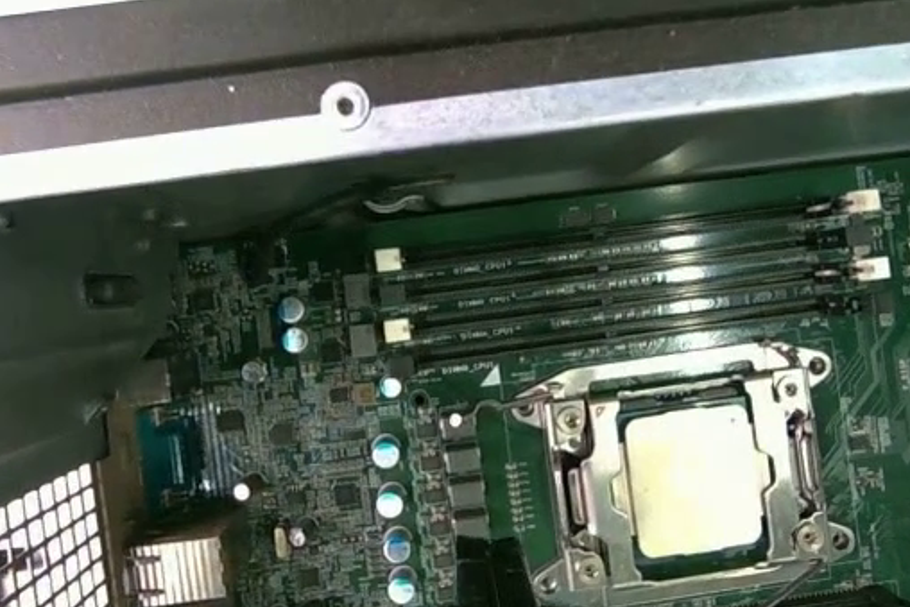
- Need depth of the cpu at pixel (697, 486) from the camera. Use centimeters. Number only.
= 21.4
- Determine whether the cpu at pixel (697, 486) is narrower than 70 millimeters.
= Yes
